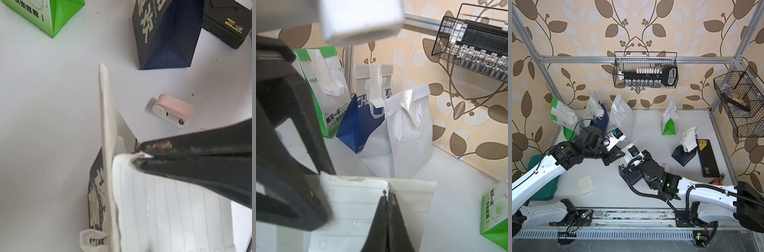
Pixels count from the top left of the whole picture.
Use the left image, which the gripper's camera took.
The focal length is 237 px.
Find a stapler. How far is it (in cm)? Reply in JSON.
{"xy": [173, 109], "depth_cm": 38.1}
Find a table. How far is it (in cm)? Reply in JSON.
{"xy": [16, 91], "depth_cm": 38.7}
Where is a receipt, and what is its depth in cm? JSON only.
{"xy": [178, 220], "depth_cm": 13.3}
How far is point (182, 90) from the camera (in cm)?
43.5
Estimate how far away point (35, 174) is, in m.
0.345
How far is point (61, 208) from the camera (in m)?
0.335
